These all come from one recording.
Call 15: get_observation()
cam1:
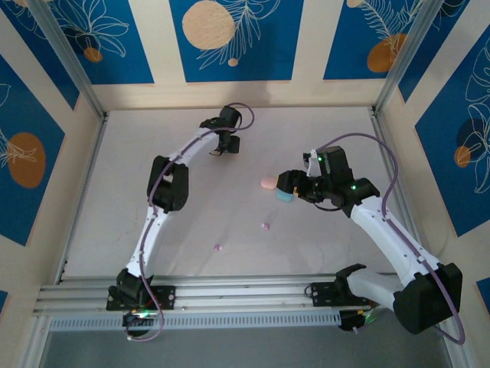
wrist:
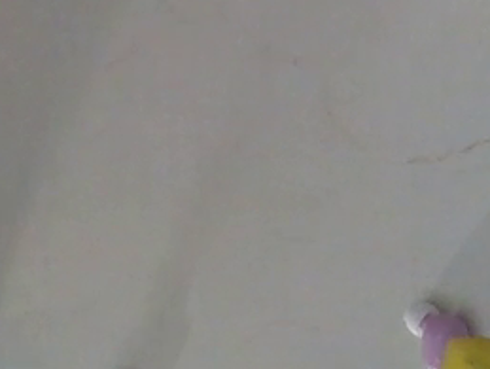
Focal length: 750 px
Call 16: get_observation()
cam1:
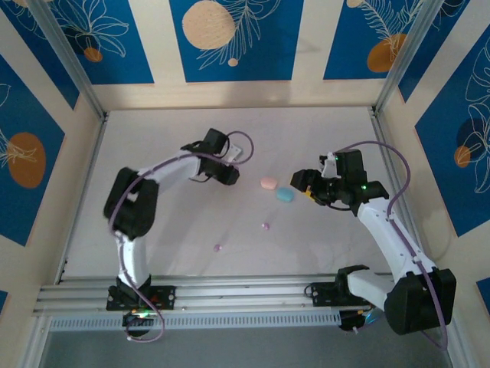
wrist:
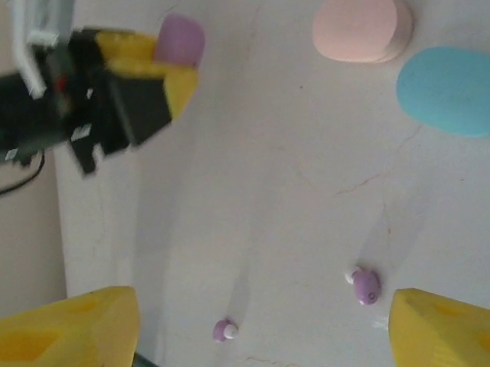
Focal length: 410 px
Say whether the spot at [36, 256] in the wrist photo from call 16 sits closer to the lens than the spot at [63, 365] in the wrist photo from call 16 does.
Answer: no
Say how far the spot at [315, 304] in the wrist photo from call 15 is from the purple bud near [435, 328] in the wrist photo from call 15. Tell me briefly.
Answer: approx 5.5 cm
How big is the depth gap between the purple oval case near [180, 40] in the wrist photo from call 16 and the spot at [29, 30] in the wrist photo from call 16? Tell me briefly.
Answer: Roughly 6.5 cm.
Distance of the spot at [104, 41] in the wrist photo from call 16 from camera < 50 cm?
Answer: yes
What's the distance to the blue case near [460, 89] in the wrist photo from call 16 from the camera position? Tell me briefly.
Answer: Roughly 18.9 cm.
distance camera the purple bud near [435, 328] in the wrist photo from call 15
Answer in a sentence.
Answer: The depth is 26.7 cm.
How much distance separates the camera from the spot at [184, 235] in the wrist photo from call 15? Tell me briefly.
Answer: Roughly 34.9 cm.
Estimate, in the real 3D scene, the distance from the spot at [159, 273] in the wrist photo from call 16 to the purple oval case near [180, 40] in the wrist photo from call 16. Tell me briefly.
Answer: Looks like 29.4 cm.
